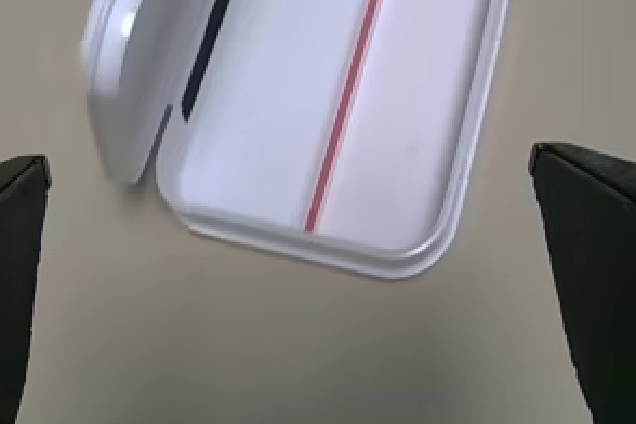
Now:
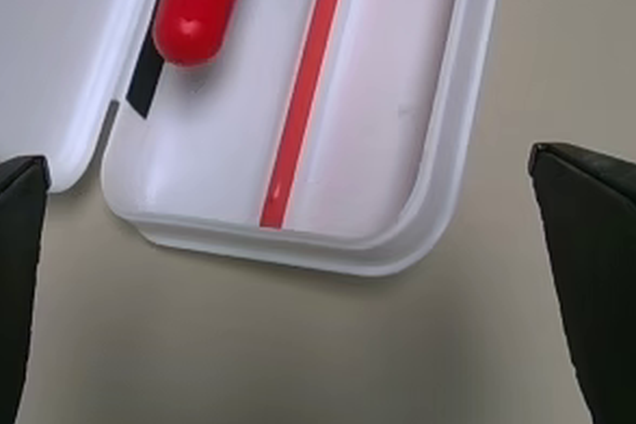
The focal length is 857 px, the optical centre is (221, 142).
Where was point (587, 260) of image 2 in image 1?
on the gripper
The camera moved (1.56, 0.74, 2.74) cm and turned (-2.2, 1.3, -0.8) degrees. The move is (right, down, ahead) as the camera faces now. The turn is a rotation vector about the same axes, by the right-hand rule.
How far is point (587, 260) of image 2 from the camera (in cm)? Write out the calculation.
Match in image 1: it moves with the camera, so can't triangulate
Depth ≈ 10.3 cm
